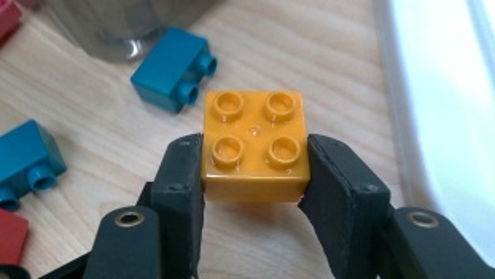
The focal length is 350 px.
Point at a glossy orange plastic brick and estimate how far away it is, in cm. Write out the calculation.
Location: (253, 149)
Opposite edges: (256, 93), (256, 201)
Size in pixels = 201 − 93 = 108 px
True size ≈ 3.1 cm
Depth = focal length × true size / size in pixels = 350 × 3.1 / 108 = 10.0 cm
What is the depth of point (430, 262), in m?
0.056
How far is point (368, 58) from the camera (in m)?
0.149
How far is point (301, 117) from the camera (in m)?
0.098
